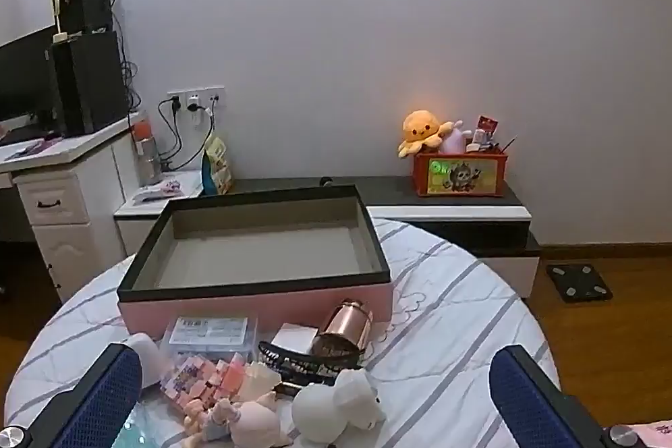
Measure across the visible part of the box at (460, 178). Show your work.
Physical size ≈ 14.8 cm
Edge pixels: (460, 154), (460, 196)
Size in the image = 196 - 154 = 42 px
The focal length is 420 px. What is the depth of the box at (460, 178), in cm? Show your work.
Depth = focal length · physical size / size in the image = 420 · 14.8 / 42 = 148.0 cm
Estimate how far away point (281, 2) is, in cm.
137.5
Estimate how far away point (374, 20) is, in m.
1.38
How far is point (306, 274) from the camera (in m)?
0.51
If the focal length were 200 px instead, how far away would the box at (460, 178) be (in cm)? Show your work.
Depth = focal length · physical size / size in the image = 200 · 14.8 / 42 = 70.5 cm
